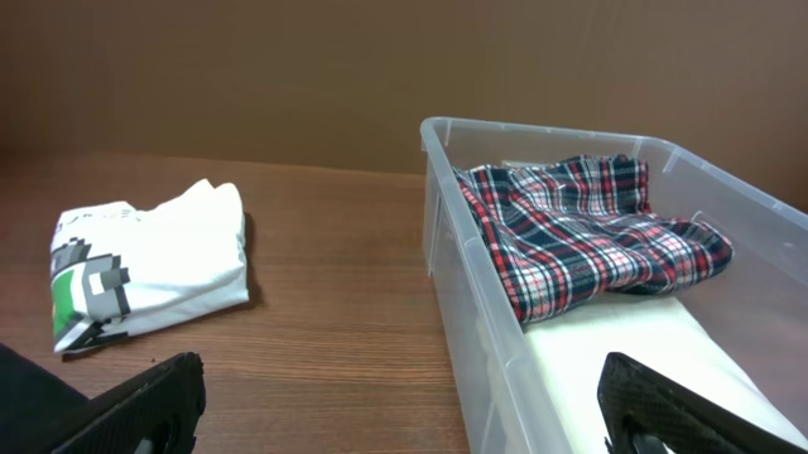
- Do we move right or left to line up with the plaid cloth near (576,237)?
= right
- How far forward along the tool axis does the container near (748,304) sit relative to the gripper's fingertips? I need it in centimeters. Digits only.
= 19.3
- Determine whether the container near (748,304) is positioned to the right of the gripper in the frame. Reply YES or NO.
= YES.
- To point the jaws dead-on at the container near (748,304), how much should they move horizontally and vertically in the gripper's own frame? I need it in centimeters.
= right 27.3, down 12.5
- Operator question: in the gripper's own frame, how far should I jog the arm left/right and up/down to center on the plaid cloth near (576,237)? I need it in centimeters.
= right 13.1, down 7.2
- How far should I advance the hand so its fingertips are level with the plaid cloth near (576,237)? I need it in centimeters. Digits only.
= 20.8
